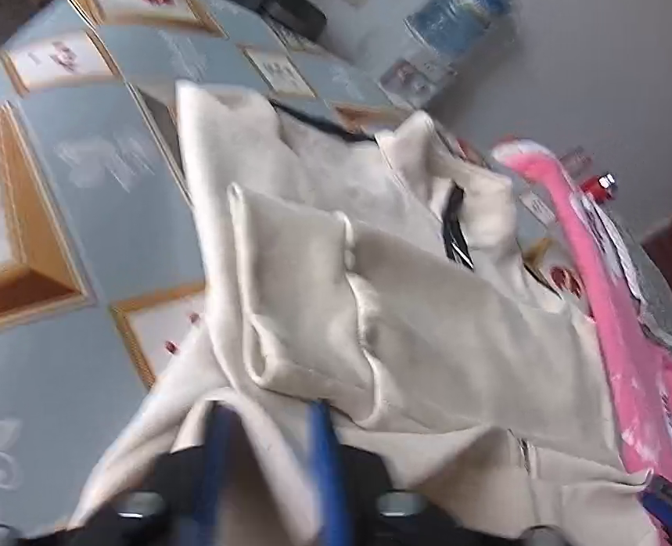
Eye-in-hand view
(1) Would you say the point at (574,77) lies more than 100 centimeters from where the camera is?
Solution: Yes.
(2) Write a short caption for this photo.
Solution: Cream garment on a patterned surface
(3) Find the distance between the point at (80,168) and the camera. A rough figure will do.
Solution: 19 centimeters.
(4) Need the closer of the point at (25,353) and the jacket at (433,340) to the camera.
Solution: The point at (25,353).
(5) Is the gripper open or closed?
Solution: Open, with a gap between its fingers
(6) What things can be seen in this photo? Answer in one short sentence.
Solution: A cream garment, a bright pink item, a blue-grey patterned surface, a clear blue-tinted container in the background and part of a black and blue gripper are in view.
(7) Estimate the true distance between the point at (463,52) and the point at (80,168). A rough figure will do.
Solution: 186 centimeters.
